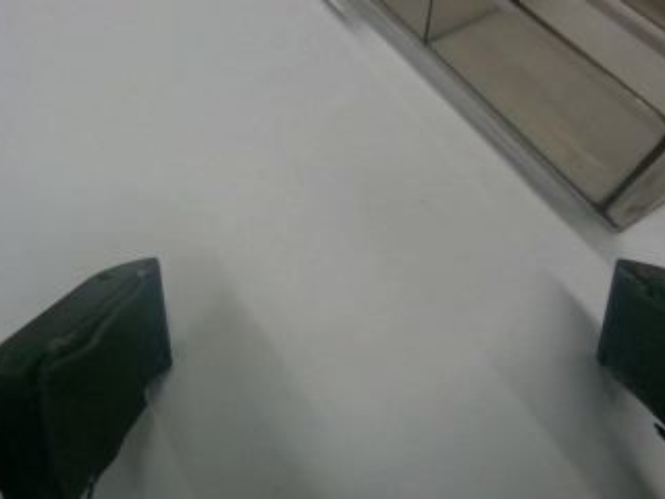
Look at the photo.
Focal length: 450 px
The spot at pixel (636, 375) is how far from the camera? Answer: ~0.075 metres.
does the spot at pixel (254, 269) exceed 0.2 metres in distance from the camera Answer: No.
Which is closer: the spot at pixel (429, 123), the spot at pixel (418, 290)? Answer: The spot at pixel (418, 290).
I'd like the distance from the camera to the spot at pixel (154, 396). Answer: ~0.098 metres.
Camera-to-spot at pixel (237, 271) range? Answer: ~0.110 metres.
